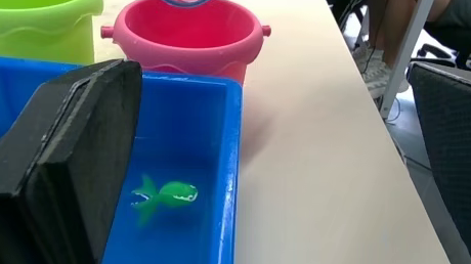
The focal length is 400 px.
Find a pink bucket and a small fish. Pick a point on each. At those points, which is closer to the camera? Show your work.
Pink bucket: pixel (214, 38), depth: about 35.7 cm
Small fish: pixel (175, 194), depth: about 25.3 cm
Comparison: 25.3 < 35.7
Closer: small fish
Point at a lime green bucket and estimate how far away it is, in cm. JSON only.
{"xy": [32, 12], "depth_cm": 29.7}
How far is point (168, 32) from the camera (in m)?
0.356
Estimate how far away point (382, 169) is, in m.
0.334
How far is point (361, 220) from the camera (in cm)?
28.6
